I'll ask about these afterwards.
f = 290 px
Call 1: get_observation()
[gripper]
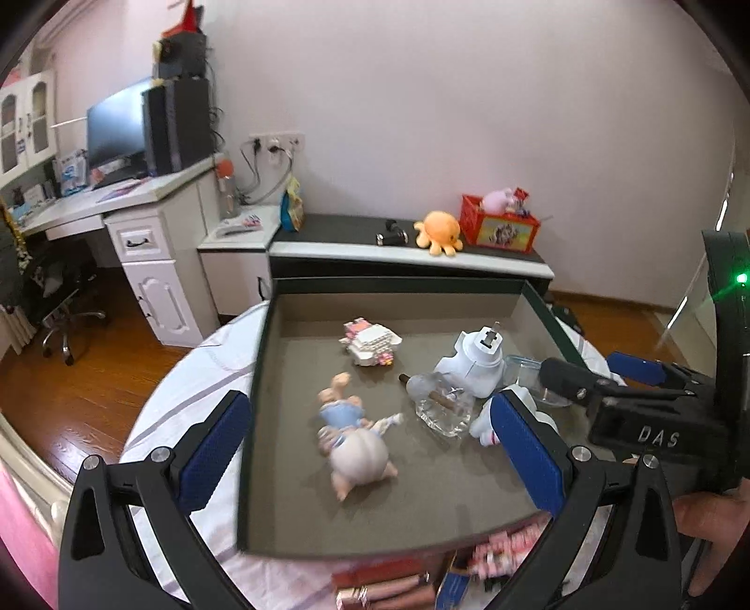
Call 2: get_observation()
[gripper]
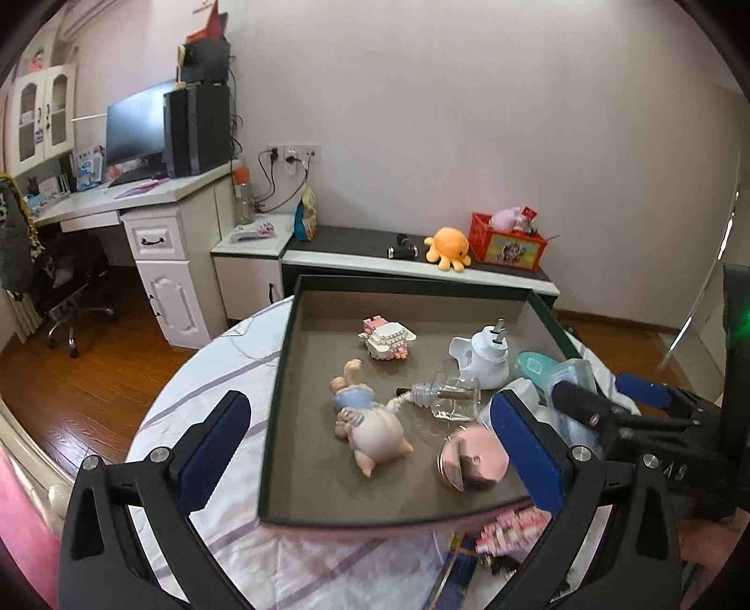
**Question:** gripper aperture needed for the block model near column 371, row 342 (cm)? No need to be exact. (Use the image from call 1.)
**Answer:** The block model near column 371, row 342 is approximately 5 cm in width.

